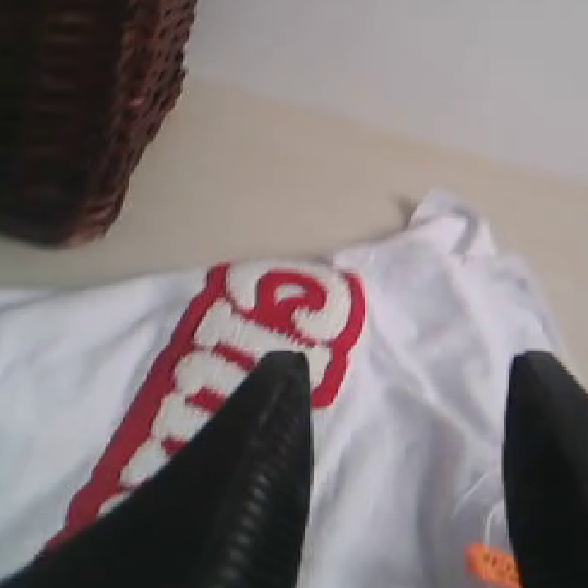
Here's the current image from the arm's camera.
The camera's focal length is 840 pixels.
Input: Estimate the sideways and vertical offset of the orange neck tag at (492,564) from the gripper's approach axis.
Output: You'd move 1.5 inches to the right and 8.2 inches down.
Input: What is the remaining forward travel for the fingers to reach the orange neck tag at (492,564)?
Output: Around 7.1 inches to go.
